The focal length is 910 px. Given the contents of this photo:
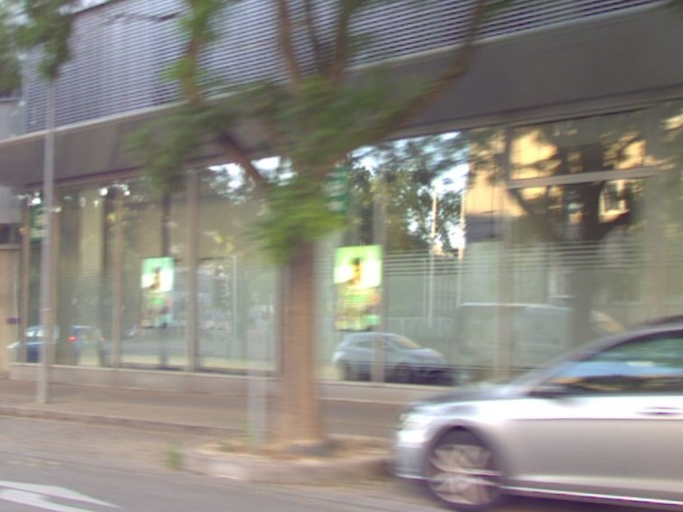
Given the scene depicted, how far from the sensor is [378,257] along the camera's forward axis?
1305cm

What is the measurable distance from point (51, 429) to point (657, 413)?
8184 millimetres

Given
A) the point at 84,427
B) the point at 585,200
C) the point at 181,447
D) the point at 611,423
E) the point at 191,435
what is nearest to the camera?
the point at 611,423

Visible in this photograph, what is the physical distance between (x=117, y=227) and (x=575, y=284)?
396 inches

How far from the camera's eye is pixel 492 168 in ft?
47.2

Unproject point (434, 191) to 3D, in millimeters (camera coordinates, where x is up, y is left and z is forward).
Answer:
(1089, -1570, 16601)

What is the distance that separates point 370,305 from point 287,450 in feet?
16.1

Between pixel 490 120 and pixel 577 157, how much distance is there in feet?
5.68

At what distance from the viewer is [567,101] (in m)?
11.9

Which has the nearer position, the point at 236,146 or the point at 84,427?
the point at 236,146

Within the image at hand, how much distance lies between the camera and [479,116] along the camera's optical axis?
12.5 meters

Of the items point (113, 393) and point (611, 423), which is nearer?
point (611, 423)

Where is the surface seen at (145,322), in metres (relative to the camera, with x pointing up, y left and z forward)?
(-1.15, 3.50, 15.87)

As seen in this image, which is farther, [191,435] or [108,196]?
[108,196]

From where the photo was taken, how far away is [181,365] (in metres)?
15.6

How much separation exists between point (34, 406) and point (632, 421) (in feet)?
31.9

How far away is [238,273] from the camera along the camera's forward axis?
53.9ft

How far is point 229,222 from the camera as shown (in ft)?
54.9

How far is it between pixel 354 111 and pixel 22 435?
20.8 feet

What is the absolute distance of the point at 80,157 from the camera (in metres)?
15.4

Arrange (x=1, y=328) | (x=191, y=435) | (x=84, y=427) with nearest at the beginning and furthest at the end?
1. (x=191, y=435)
2. (x=84, y=427)
3. (x=1, y=328)

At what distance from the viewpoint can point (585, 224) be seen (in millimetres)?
14688

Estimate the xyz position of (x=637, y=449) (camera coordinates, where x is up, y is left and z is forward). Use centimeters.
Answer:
(-126, -193, 634)
